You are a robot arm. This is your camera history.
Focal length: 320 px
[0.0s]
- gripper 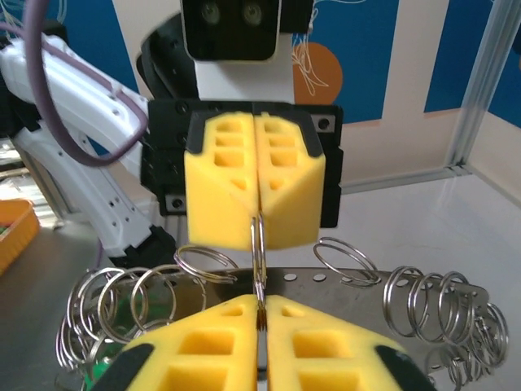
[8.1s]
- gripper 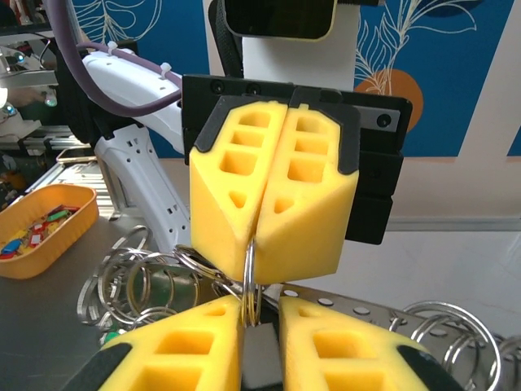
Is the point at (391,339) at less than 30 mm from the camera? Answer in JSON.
{"value": false}
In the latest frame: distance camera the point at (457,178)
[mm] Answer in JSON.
{"value_mm": 745}
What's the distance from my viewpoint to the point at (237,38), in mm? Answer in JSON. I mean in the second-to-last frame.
{"value_mm": 141}
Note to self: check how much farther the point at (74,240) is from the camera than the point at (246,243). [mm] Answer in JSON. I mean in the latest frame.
{"value_mm": 602}
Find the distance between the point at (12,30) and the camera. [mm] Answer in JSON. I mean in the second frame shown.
{"value_mm": 637}
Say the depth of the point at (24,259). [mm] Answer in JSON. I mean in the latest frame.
{"value_mm": 569}
